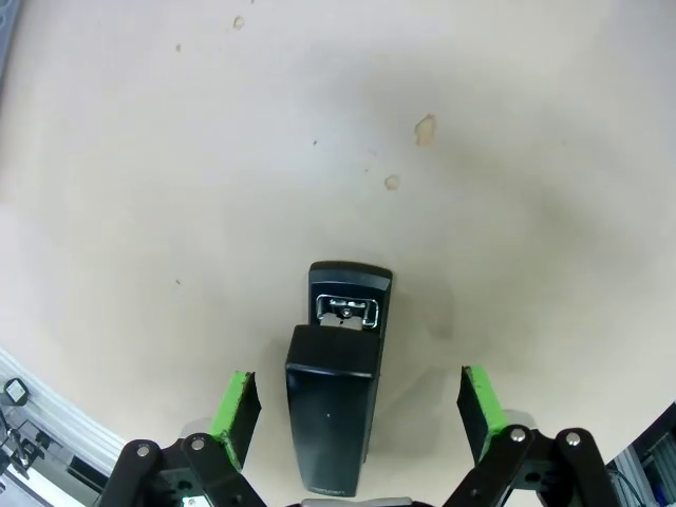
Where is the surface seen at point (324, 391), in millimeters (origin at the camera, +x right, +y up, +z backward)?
(-4, -40, -112)

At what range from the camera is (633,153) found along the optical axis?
110 millimetres

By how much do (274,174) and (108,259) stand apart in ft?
0.335

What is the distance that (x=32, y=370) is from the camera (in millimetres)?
235

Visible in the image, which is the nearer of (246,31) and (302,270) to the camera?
(246,31)

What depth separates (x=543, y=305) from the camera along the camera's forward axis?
143 mm

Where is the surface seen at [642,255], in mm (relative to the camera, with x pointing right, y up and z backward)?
(130, 3, -126)

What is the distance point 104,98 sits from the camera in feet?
0.437

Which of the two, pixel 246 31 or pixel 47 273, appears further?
pixel 47 273

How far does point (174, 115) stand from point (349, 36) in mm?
73

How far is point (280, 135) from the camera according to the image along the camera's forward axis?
0.131m

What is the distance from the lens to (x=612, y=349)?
5.76 inches

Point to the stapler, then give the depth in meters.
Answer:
(332, 370), 0.109 meters

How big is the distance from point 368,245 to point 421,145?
0.043 metres

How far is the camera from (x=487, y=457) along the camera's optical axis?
8.9 centimetres

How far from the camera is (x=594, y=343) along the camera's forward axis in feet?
0.481

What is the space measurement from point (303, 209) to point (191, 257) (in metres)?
0.057

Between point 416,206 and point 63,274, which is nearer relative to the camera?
point 416,206
